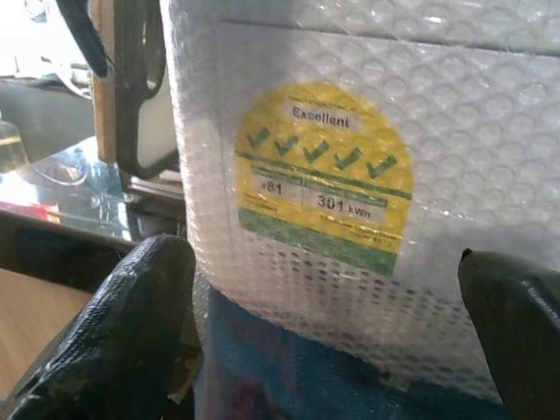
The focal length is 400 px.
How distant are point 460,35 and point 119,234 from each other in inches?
15.78

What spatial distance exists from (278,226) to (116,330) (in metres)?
0.141

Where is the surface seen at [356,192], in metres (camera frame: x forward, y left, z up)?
(0.170, -0.032, 0.007)

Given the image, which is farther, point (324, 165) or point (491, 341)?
point (324, 165)

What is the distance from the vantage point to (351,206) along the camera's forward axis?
17.4 cm

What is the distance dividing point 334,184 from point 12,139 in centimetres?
100.3

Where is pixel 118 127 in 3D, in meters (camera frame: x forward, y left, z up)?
(0.357, 0.140, 0.072)

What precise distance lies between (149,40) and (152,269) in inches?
12.18

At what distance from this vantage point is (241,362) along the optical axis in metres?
0.303

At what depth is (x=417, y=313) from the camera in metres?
0.187

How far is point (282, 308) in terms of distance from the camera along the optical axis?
0.790 ft

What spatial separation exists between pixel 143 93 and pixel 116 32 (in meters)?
0.050

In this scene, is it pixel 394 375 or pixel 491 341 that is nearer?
pixel 491 341

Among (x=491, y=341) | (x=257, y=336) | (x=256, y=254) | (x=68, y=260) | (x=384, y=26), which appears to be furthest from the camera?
(x=68, y=260)

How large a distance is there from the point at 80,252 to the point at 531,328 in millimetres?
477

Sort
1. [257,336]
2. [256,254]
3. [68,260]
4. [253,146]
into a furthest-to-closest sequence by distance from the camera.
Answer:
[68,260] > [257,336] > [256,254] > [253,146]

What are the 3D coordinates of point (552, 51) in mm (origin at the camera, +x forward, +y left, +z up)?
(116, -80, 47)

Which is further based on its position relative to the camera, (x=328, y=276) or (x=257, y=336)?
(x=257, y=336)

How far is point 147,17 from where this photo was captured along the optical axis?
1.065 feet

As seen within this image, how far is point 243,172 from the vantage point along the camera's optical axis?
0.193 m

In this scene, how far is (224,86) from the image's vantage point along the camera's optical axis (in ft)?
0.552

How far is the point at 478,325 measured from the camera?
0.294ft

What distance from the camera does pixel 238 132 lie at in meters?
0.182
